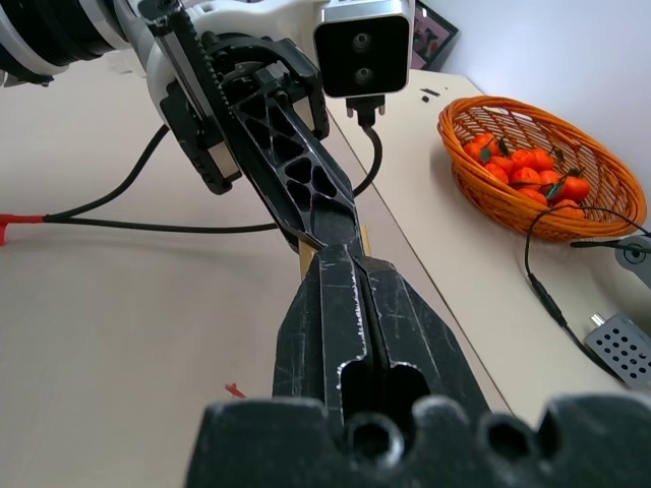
<question>how far is it the surface at (195, 77) to the surface at (211, 90)
In centimeters, please.</question>
<answer>0.6 centimeters</answer>
<question>Work out which of the surface at (604, 184) and the surface at (195, 77) is closer to the camera.</question>
<answer>the surface at (195, 77)</answer>
<question>Estimate, in the real 3D scene, the distance from the surface at (100, 290) to the surface at (604, 184). In centimeters, please.</question>
<answer>63.8 centimeters</answer>
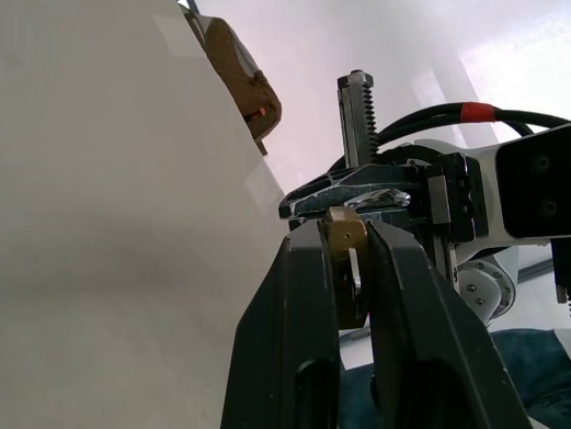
<question>how far is it the surface at (76, 370) to the surface at (209, 70)
In centimeters, please.</question>
<answer>50.2 centimeters</answer>
<question>Work out which of the surface at (76, 370) and the surface at (209, 70) is closer to the camera.</question>
<answer>the surface at (76, 370)</answer>
<question>Estimate, in the real 3D scene, the distance from the surface at (480, 306) to the surface at (315, 304). In centimeters, please.</question>
<answer>25.2 centimeters</answer>
